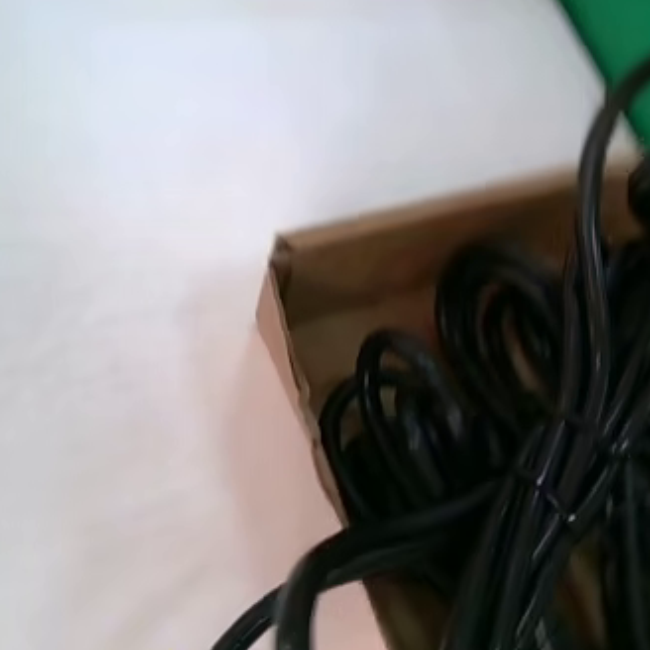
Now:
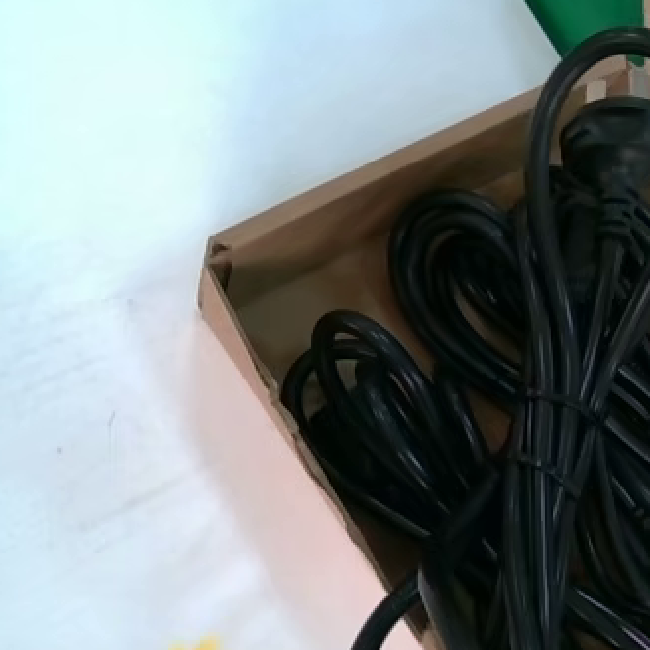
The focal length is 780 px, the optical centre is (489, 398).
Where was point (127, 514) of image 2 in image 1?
[134, 520]
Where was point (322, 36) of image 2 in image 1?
[413, 94]
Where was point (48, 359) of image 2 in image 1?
[88, 353]
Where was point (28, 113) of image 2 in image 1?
[122, 125]
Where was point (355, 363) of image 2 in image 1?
[397, 391]
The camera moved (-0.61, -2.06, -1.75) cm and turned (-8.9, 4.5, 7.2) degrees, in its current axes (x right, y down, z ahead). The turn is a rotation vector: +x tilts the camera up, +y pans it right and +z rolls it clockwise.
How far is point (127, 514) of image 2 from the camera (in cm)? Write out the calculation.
Match in image 1: (134, 520)
Lens distortion: small
Corrected for the turn = (134, 520) rotated by (8.9, -4.5, -7.2) degrees = (75, 449)
Shift in y = 449 - 514 = -65 px
Pixels from centre = 449 - 398 = 51 px
Depth = (focal length * move down - pixels from centre * move ahead) / shift = (780 * (-2.06) - 51 * (-1.75)) / (-65) = (-1606.8 - (-89.25)) / (-65) = -1517.55 / (-65) = 23.3 cm
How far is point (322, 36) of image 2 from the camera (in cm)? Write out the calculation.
Match in image 1: (413, 94)
Lens distortion: small
Corrected for the turn = (413, 94) rotated by (8.9, -4.5, -7.2) degrees = (293, -43)
Shift in y = -43 - 36 = -79 px
Pixels from centre = -43 - 398 = -441 px
Depth = (focal length * move down - pixels from centre * move ahead) / shift = (780 * (-2.06) - (-441) * (-1.75)) / (-79) = (-1606.8 - 771.75) / (-79) = -2378.55 / (-79) = 30.1 cm
